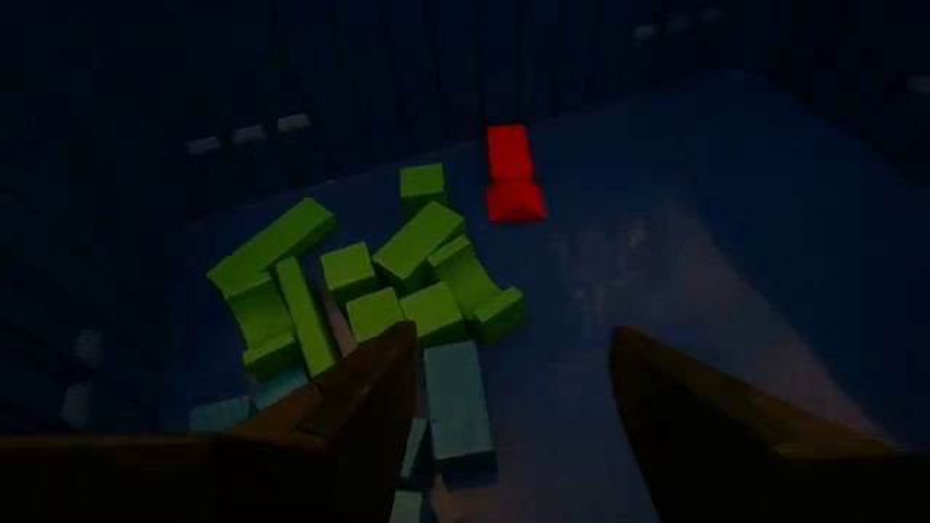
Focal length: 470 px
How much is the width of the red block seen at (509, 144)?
Measured across, the red block seen at (509, 144) comes to 3.2 centimetres.

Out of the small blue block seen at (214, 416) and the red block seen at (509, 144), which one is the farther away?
Of the two, the small blue block seen at (214, 416) and the red block seen at (509, 144), the farther is the red block.

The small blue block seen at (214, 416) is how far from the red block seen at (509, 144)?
The 3D distance between the red block seen at (509, 144) and the small blue block seen at (214, 416) comes to 27.1 centimetres.

